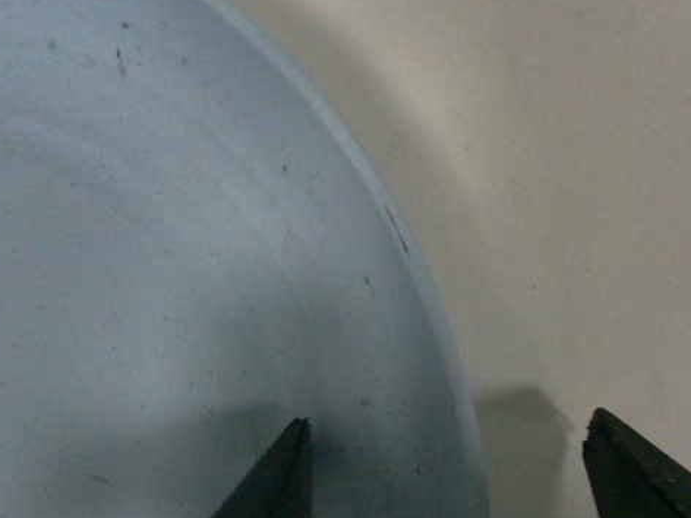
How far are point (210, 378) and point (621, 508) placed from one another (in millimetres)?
69

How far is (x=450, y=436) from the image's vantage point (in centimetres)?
8.1

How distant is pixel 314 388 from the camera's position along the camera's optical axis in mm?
97

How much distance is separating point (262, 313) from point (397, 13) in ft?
0.213

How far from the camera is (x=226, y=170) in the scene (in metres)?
0.103

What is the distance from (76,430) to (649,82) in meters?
0.124

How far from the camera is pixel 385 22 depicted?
11.7 cm

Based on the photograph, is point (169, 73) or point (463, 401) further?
point (169, 73)

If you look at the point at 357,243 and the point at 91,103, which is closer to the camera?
the point at 357,243

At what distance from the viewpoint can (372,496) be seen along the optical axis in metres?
0.092

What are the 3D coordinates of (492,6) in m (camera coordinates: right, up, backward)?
(0.029, 0.050, -0.116)

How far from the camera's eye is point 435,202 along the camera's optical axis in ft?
0.360

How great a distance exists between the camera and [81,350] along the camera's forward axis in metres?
0.106

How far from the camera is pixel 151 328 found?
0.345ft

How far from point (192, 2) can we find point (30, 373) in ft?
0.231

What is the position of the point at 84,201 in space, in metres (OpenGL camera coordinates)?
(-0.048, 0.011, -0.111)

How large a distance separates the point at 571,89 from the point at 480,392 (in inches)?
2.38

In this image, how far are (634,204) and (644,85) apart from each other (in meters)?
0.024

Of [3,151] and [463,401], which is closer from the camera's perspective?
[463,401]

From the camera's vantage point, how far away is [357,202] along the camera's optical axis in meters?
0.087

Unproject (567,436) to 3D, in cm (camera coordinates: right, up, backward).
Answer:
(4.0, -3.2, -10.0)
